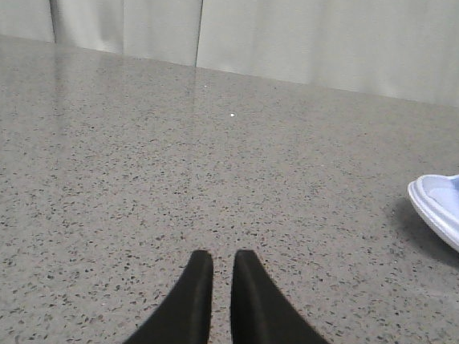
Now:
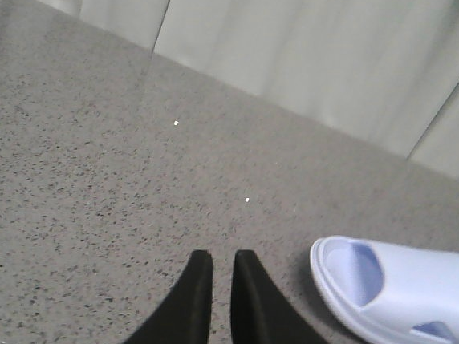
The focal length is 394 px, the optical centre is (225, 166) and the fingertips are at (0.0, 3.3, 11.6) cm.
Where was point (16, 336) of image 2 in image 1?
[115, 298]
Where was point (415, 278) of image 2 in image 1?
out of view
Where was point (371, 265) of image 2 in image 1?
out of view
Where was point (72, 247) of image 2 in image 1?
[156, 220]
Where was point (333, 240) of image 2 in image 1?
[430, 177]
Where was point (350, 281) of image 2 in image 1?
out of view
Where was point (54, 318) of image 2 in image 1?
[151, 280]
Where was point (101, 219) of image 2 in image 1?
[179, 196]
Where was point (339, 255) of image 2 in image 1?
[442, 193]
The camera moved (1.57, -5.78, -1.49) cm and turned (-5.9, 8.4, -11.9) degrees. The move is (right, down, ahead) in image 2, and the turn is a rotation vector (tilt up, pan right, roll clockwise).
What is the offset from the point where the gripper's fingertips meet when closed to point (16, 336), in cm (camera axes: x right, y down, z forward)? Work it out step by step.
In image 1: (115, 298)
Lens distortion: small
With the camera's turn undone = (115, 298) rotated by (5.9, -8.4, 11.9) degrees = (32, 229)
Parallax in y = 229 − 336 = -107 px
Pixels from centre = 229 − 166 = 63 px
Depth = (focal length × move down − pixels from centre × move ahead) / parallax = (394 × (-5.78) − 63 × (-1.49)) / (-107) = (-2277.32 − (-93.87)) / (-107) = -2183.45 / (-107) = 20.4 cm
Right of the camera ≈ -10.6 cm
Down from the camera ≈ 8.7 cm
From the fingertips = (right, down, depth) − fingertips = (-10.6, 8.7, 20.4) − (0.0, 3.3, 11.6) = (-10.6, 5.4, 8.8) cm
Between the fingers? no
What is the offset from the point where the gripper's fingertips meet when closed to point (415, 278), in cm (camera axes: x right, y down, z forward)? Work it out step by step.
In image 1: out of view, so can't triangulate
Depth ≈ 29.7 cm
Right of the camera ≈ 14.1 cm
Down from the camera ≈ 8.4 cm
From the fingertips = (right, down, depth) − fingertips = (14.1, 8.4, 29.7) − (0.0, 3.3, 11.6) = (14.1, 5.1, 18.1) cm
Between the fingers? no
